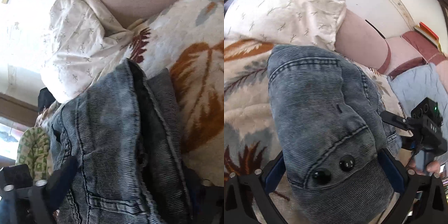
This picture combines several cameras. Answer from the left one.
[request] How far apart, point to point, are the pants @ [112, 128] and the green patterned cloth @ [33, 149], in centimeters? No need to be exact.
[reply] 62 cm
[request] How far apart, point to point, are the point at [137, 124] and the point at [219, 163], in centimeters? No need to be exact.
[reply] 7 cm
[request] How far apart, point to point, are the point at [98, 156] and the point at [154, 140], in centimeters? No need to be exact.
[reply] 5 cm
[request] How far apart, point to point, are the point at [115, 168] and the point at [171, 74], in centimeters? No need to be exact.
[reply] 12 cm
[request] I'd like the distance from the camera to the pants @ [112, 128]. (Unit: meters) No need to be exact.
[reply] 0.10 m
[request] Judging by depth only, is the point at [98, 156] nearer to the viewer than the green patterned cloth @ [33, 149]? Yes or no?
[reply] yes
